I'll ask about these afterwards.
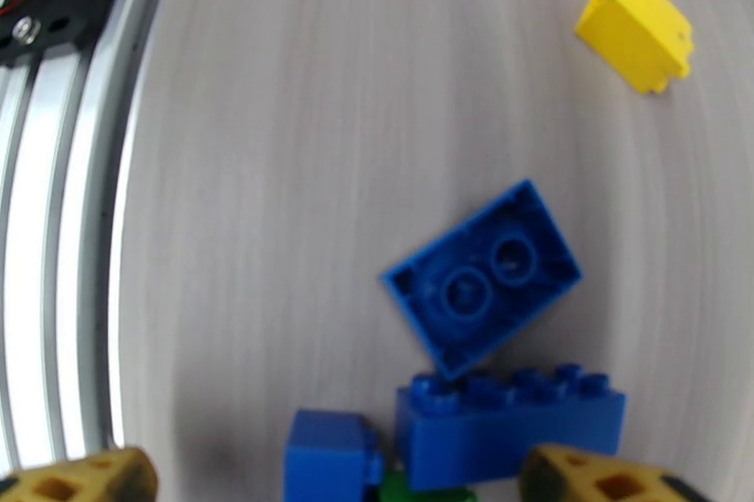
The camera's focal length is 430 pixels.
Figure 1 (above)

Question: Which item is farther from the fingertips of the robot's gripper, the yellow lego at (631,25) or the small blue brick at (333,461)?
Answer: The yellow lego.

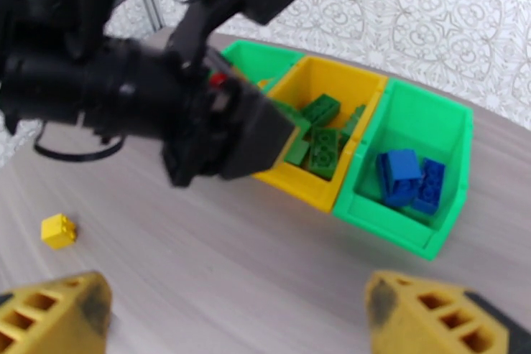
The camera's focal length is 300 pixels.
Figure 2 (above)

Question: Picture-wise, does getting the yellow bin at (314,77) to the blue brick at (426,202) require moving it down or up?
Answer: Down.

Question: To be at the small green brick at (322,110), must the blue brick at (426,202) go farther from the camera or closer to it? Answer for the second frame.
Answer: Farther.

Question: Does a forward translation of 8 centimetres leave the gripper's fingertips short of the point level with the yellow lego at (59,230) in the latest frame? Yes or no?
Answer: Yes.

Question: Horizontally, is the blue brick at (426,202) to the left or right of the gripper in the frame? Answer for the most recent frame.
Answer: Right.

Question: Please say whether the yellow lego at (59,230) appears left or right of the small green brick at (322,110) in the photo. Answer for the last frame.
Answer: Left.

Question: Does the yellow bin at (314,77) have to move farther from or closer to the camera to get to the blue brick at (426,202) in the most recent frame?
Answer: Closer.

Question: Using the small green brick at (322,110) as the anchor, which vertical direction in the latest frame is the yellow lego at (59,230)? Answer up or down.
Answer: Down.

